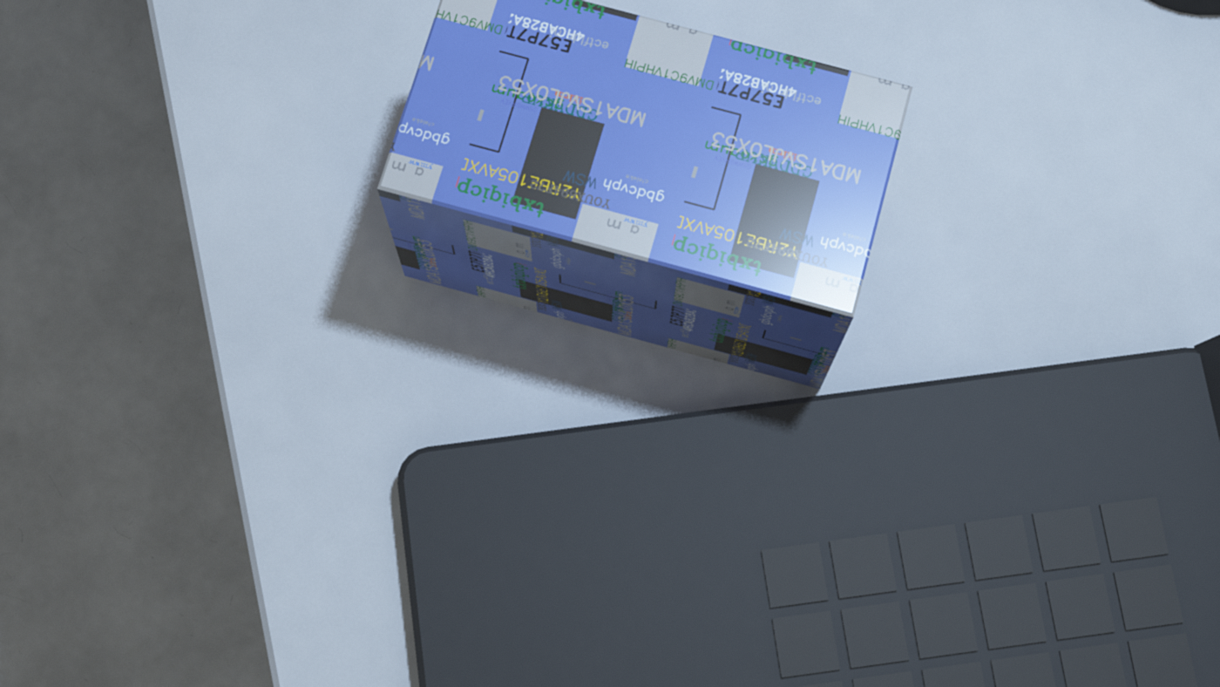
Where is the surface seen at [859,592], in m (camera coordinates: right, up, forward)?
(0.068, -0.068, 0.519)

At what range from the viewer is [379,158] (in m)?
0.566

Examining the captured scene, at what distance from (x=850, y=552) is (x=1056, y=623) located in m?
0.059

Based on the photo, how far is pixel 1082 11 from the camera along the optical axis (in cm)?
58.1

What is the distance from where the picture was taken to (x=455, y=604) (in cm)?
51.8

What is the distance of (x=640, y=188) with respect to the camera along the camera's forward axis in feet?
1.589

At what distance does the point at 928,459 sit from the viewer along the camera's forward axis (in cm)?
53.0

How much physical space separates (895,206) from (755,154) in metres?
0.090

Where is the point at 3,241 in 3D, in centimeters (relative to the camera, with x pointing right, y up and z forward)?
(-40.8, 6.8, 127.5)

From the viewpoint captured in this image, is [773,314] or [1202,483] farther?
[1202,483]

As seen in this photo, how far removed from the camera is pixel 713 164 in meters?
0.486

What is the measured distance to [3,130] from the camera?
4.254ft

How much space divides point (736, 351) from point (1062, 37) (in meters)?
0.146

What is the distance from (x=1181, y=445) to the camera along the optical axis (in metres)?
0.532

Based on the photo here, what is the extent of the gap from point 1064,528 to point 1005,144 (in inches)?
4.71

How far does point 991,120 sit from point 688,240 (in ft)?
0.449

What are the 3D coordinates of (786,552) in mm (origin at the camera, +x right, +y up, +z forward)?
(48, -57, 522)

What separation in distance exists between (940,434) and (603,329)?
101 mm

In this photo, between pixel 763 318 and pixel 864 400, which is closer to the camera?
pixel 763 318

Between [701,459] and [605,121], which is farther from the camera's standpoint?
[701,459]

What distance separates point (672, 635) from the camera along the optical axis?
516 mm
